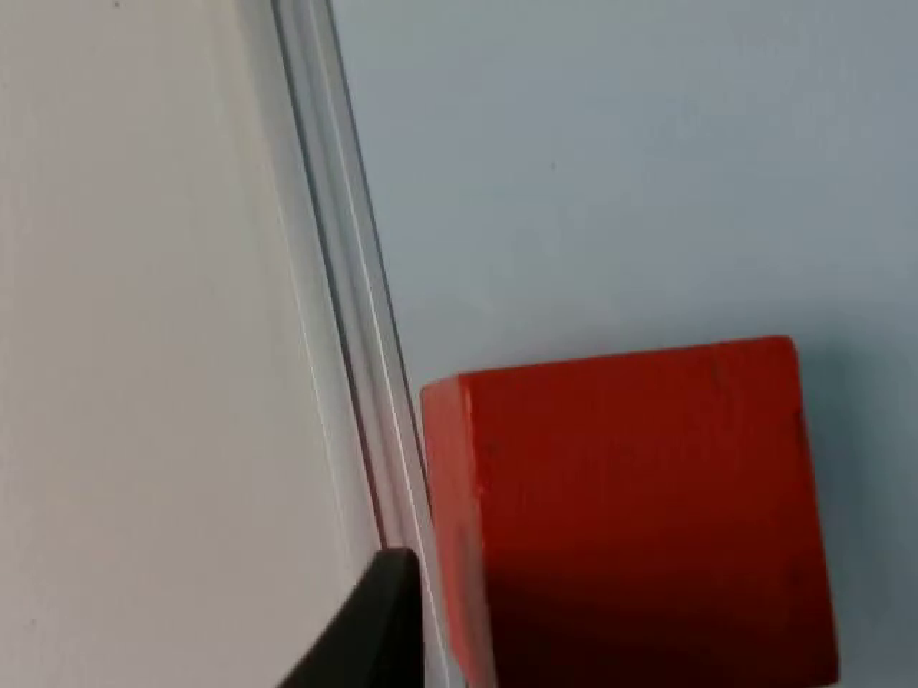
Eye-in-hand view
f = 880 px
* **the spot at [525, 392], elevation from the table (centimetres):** 6.3
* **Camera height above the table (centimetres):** 17.9
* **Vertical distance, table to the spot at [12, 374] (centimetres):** 0.0
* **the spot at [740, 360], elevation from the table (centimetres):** 6.4
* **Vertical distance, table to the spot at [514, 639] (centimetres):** 6.3
